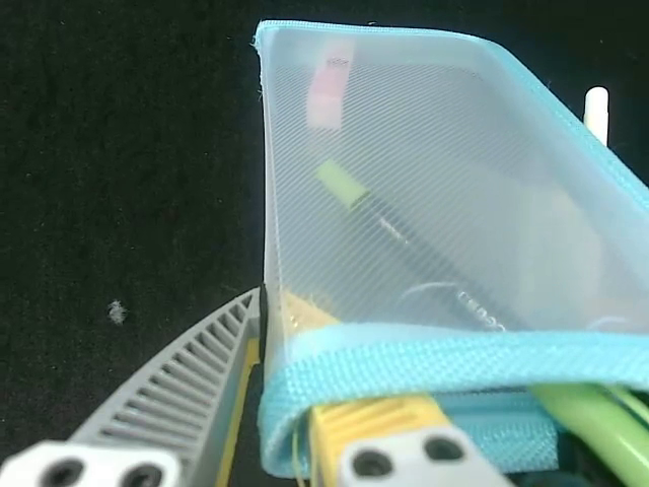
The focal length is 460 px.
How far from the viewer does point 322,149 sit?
216mm

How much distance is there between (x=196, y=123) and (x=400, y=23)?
0.420 feet

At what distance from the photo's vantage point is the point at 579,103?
10.57 inches

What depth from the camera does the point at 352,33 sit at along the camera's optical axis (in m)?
0.253

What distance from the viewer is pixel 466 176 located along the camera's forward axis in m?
0.208

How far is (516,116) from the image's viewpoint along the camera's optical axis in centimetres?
22.2

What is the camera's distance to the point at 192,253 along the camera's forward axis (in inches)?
9.74

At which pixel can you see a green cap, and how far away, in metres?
[345,185], 0.205 metres

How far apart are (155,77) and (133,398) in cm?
20.9

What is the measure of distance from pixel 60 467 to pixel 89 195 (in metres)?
0.201

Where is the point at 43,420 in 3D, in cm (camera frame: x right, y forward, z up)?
(-13.9, 23.7, -9.4)

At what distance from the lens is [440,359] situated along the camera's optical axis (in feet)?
0.299

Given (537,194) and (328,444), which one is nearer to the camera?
(328,444)

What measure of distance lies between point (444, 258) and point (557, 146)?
0.251ft

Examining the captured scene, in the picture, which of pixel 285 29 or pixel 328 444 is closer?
pixel 328 444

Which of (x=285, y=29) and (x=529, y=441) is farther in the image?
(x=285, y=29)

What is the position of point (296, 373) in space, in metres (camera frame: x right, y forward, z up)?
(-0.003, 0.091, -0.027)

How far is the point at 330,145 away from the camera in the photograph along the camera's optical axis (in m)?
0.218
